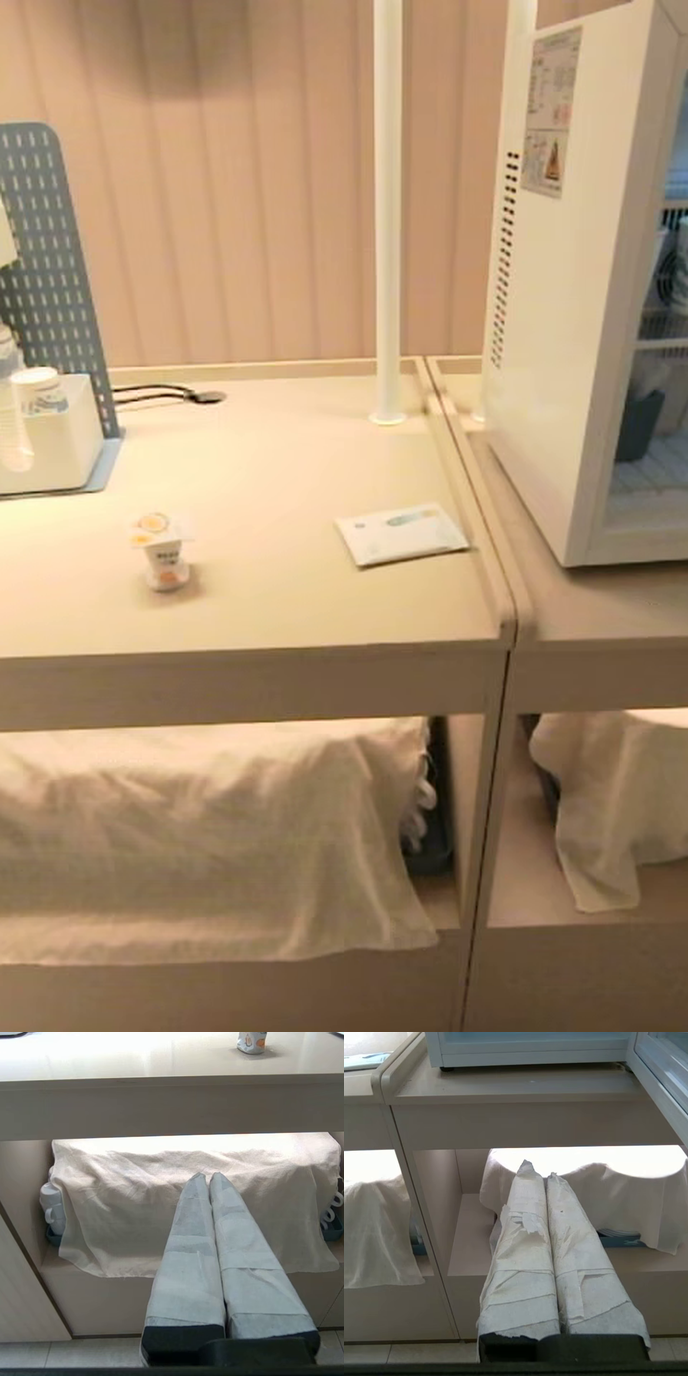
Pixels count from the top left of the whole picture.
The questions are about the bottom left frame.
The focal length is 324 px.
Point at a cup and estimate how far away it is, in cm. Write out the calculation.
Position in the image: (254, 1037)
Opposite edges: (238, 1033), (265, 1037)
Apparent size = √((265 - 238)² + (1037 - 1033)²) = 27 px
Real size ≈ 4.6 cm
Distance = focal length · real size / apparent size = 324 · 4.6 / 27 = 55.2 cm
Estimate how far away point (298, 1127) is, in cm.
55.6
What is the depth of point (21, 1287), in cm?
86.1
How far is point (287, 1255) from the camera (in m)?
0.828
